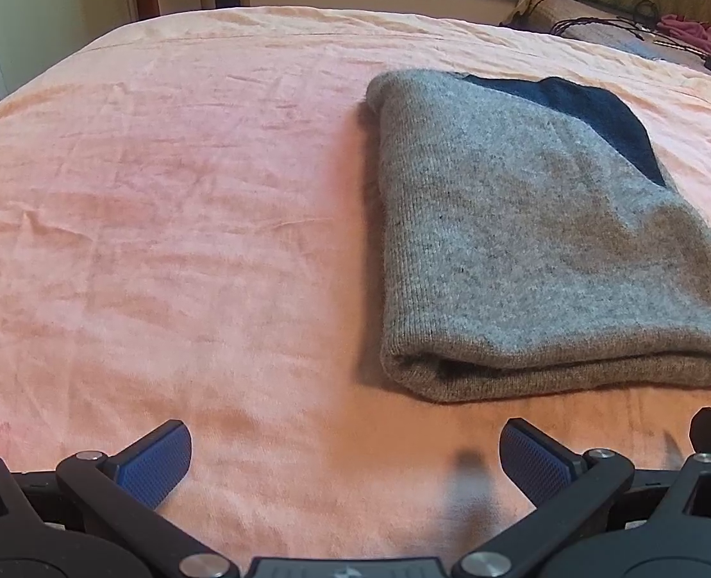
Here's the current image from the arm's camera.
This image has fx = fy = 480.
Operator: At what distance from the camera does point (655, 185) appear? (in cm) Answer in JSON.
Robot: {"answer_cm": 24.4}
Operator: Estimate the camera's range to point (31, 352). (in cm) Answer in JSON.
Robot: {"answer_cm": 17.7}
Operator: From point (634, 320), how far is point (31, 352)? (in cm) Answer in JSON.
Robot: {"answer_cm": 25.9}
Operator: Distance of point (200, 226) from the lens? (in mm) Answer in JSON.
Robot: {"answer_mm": 243}
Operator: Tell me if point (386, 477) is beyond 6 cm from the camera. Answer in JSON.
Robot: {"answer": true}
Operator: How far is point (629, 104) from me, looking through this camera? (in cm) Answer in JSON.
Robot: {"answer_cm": 41.6}
